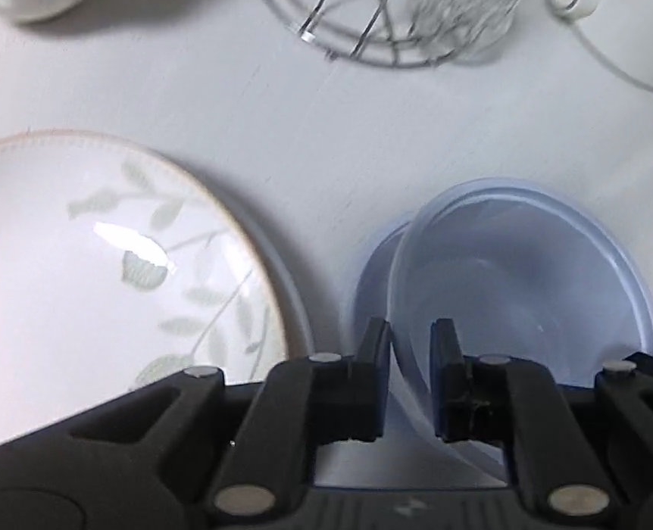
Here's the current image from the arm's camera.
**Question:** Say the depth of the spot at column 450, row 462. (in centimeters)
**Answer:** Depth: 26.8 centimeters.

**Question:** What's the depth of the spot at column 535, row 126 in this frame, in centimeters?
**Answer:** Roughly 35.5 centimeters from the viewpoint.

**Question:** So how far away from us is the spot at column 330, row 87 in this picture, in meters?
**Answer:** About 0.321 meters.

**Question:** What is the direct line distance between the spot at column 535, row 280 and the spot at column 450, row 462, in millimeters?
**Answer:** 103 millimeters

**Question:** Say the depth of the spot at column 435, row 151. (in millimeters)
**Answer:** Roughly 327 millimeters from the viewpoint.

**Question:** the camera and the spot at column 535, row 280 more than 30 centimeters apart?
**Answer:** nope

